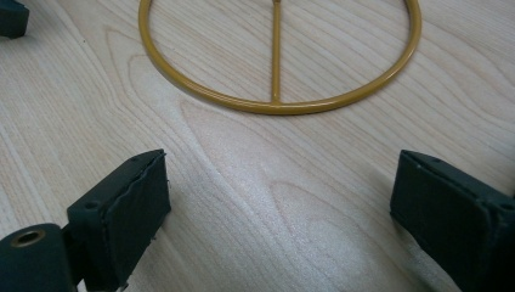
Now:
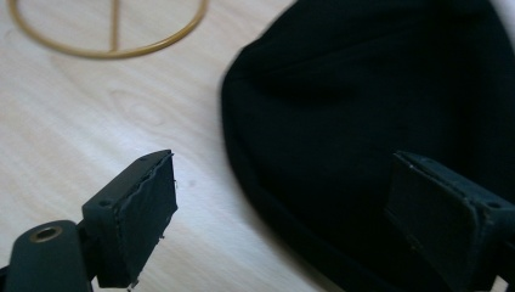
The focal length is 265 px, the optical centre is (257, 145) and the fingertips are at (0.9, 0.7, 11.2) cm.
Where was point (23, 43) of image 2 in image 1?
[149, 75]
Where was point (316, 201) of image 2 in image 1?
out of view
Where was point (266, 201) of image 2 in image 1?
out of view
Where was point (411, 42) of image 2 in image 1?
out of view
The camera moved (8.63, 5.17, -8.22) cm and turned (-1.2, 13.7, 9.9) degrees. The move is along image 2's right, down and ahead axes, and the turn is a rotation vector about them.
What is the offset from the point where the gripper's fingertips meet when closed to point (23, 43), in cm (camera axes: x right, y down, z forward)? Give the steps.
In image 1: (149, 75)
Lens distortion: small
Without the rotation = (149, 75) rotated by (1.2, -13.7, -9.9) degrees = (51, 87)
Shift in y = 87 - 43 = 44 px
Pixels from centre = 87 - 145 = -58 px
Depth = (focal length * move down - pixels from centre * move ahead) / shift = (265 * 5.17 - (-58) * (-8.22)) / 44 = (1370.05 - 476.76) / 44 = 893.29 / 44 = 20.3 cm
Right of the camera = (x - centre x) * depth / focal length = (23 - 257) * 20.3 / 265 = -17.9 cm
Down from the camera = (y - centre y) * depth / focal length = (43 - 145) * 20.3 / 265 = -7.8 cm
Offset = (right, down, depth) - fingertips = (-17.9, -7.8, 20.3) - (0.9, 0.7, 11.2) = (-18.8, -8.5, 9.1) cm
Is that point where the fingertips would close? no
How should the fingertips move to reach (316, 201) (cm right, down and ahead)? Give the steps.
In image 1: out of view, so can't triangulate
Depth by eye: about 14.7 cm
Right of the camera = (x - centre x) * depth / focal length = (316 - 257) * 14.7 / 265 = 3.3 cm
Down from the camera = (y - centre y) * depth / focal length = (201 - 145) * 14.7 / 265 = 3.1 cm
Offset = (right, down, depth) - fingertips = (3.3, 3.1, 14.7) - (0.9, 0.7, 11.2) = (2.4, 2.4, 3.5) cm
Is that point where the fingertips would close? no
